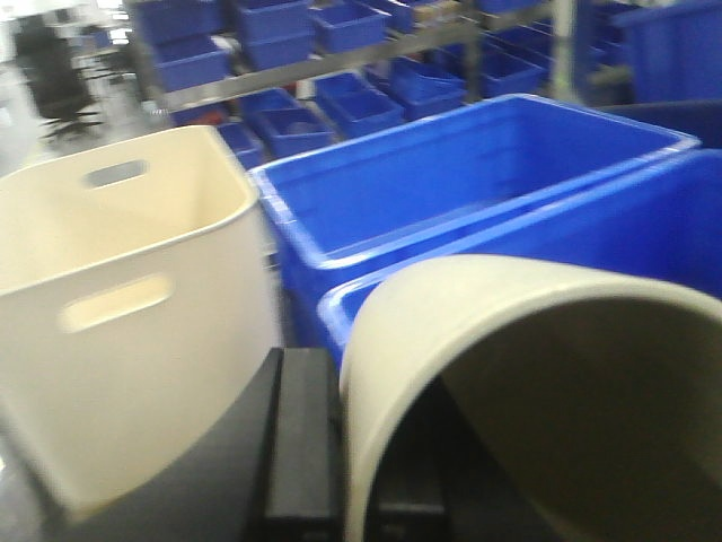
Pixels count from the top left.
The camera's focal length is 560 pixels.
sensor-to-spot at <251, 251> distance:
0.46 meters
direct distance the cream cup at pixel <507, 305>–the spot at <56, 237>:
0.73 meters
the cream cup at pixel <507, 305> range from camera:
0.08 meters
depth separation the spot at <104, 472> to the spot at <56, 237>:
0.21 meters
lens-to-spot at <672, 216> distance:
0.55 meters
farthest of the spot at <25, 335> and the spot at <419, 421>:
The spot at <25, 335>
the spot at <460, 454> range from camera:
0.08 meters
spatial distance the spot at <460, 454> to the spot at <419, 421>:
0.01 meters
